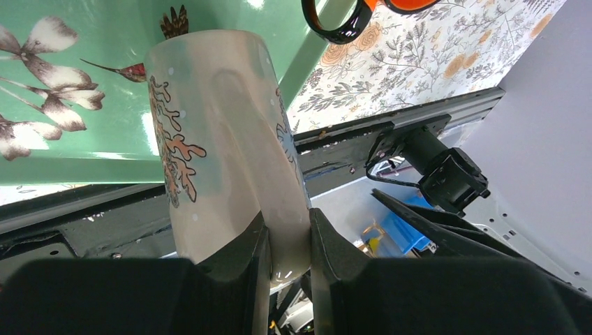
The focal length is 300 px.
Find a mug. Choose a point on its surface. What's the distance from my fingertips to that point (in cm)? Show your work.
Where the fingertips would meet: at (292, 208), depth ≈ 14.9 cm
Mug: at (233, 174), depth ≈ 13.9 cm
Forward = object depth − fingertip depth = 13.9 − 14.9 = -1.0 cm
Right of the fingertips ≈ -2.7 cm
Down from the fingertips ≈ -1.7 cm
Straight-line distance = √(forward² + right² + down²) = √((-1.0)² + (-2.7)² + (-1.7)²) = 3.3 cm
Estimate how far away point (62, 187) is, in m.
0.23
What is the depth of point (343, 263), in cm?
7.7
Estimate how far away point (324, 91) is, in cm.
32.4
